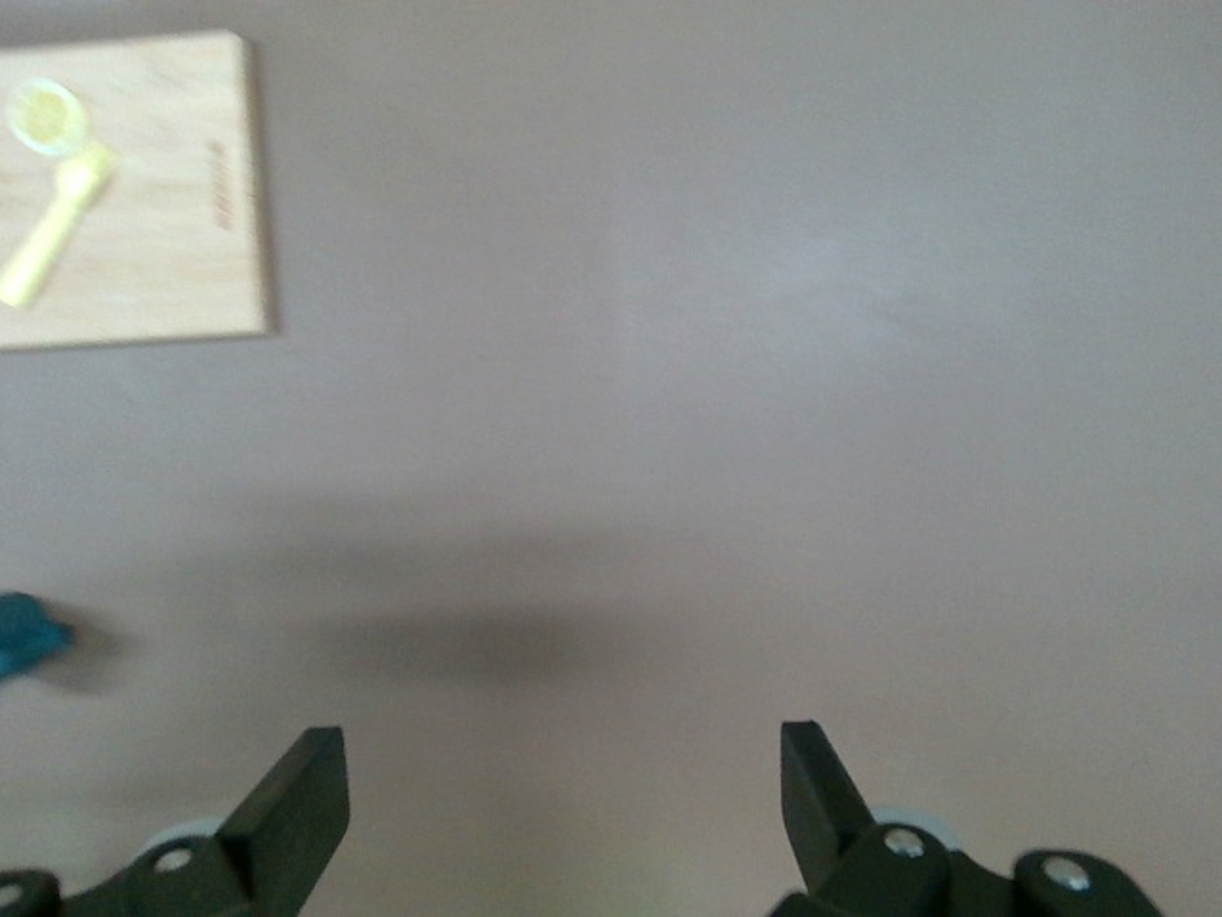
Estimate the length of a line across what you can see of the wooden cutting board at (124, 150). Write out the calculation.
Physical size ~ 23.8 cm
Edges: (118, 43), (135, 341)
Apparent size = sqrt((135 - 118)**2 + (341 - 43)**2) = 298 px
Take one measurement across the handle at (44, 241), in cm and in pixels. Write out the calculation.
Physical size ~ 10.7 cm
Edges: (7, 302), (72, 198)
Apparent size = sqrt((72 - 7)**2 + (302 - 198)**2) = 123 px
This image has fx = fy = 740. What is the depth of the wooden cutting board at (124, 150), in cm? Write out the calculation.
Distance = focal length * physical size / apparent size = 740 * 23.8 / 298 = 59.1 cm
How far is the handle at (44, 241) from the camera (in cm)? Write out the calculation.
Distance = focal length * physical size / apparent size = 740 * 10.7 / 123 = 64.4 cm
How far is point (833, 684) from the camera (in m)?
0.606
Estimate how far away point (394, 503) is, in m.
0.630
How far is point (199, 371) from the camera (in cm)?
63.6
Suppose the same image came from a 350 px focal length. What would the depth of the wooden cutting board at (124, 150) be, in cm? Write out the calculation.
Distance = focal length * physical size / apparent size = 350 * 23.8 / 298 = 28.0 cm
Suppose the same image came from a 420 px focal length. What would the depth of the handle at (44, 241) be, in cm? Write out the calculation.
Distance = focal length * physical size / apparent size = 420 * 10.7 / 123 = 36.5 cm
